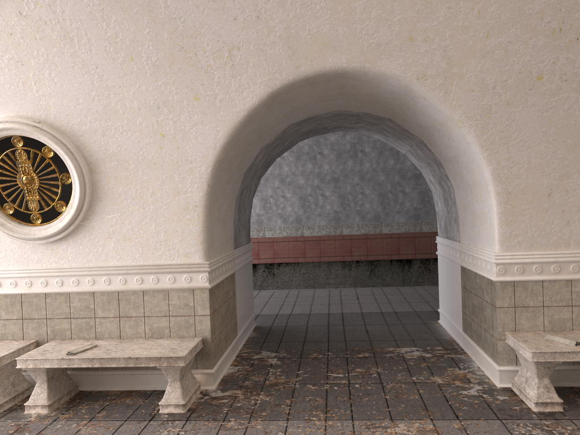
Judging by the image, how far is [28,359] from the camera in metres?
4.36

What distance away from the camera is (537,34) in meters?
3.92

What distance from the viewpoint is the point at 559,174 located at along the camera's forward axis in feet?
14.6

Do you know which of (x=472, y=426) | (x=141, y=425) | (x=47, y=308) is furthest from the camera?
(x=47, y=308)

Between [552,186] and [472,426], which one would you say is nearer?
[472,426]

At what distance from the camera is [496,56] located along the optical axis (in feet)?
13.2

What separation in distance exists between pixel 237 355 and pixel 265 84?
10.6 ft

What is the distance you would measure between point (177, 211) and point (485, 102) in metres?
2.92

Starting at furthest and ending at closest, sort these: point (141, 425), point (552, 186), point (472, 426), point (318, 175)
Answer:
point (318, 175) → point (552, 186) → point (141, 425) → point (472, 426)

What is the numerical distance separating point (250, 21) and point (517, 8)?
2.04 m

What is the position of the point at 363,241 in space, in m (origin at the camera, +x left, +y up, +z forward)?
(-1.89, -0.61, 12.82)

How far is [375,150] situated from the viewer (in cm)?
1209

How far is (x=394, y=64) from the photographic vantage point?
4120mm

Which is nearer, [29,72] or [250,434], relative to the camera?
[250,434]

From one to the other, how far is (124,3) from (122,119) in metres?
1.04

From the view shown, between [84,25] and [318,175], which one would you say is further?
[318,175]

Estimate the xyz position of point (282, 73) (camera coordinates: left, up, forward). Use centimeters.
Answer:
(6, 121, 420)

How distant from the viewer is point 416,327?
6.94 metres

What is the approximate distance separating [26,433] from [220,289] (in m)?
2.12

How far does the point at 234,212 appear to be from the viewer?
20.1 feet

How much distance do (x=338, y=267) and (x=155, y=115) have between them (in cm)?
913

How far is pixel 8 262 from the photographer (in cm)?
500

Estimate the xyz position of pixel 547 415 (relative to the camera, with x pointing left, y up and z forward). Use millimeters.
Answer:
(-2034, -1564, 3970)
